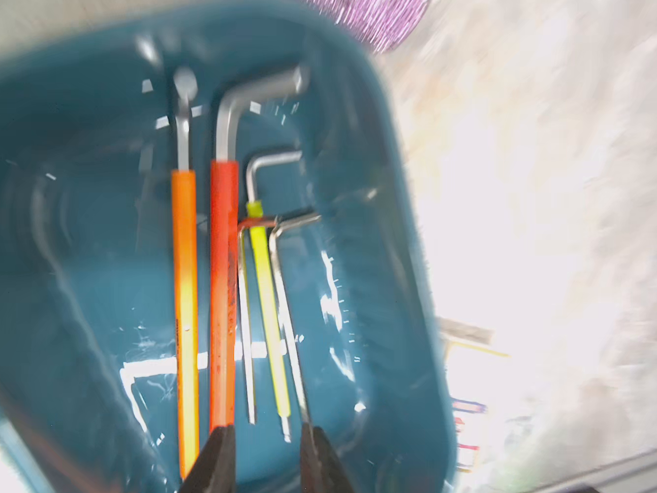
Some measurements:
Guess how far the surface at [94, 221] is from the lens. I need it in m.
0.141 m
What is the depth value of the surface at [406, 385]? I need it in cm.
19.3 cm
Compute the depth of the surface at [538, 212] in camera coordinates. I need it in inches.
10.8 in
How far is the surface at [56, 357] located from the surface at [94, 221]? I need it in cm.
5.8 cm
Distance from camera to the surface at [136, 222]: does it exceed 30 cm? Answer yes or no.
no
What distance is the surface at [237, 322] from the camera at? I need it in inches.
7.2 in
